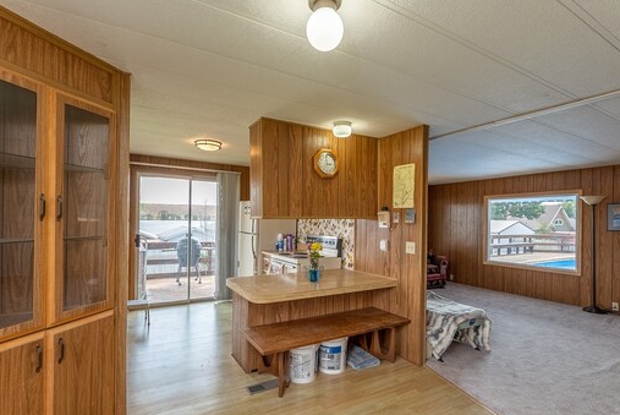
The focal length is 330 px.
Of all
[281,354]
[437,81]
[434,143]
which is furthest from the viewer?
[434,143]

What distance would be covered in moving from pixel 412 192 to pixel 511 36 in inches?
72.6

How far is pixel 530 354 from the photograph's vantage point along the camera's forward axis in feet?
11.4

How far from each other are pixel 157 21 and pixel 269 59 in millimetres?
595

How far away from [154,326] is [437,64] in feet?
14.8

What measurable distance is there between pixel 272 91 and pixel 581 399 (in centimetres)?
350

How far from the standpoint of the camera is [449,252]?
7796mm

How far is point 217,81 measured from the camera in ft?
7.51

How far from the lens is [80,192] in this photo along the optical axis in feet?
6.61

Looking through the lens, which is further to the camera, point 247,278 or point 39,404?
point 247,278

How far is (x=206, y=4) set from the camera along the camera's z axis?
1449 mm

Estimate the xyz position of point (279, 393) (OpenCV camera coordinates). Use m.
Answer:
(-0.25, 1.54, 2.65)

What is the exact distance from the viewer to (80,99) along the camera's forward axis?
1.93m

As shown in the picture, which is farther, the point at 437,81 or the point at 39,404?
the point at 437,81

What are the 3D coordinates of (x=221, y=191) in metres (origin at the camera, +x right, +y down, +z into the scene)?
(-1.54, -0.27, 5.80)

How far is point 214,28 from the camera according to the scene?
1.64m

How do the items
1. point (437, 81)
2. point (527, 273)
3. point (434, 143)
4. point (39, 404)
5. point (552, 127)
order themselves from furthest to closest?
point (527, 273) → point (434, 143) → point (552, 127) → point (437, 81) → point (39, 404)

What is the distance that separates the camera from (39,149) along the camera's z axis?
1758 mm

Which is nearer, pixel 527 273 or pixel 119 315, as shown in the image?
pixel 119 315

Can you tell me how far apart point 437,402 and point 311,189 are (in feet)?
7.11

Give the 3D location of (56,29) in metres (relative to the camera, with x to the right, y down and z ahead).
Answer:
(-1.28, -0.89, 1.72)

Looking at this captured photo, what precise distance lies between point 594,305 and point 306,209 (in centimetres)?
534

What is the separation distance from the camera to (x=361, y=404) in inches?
99.9
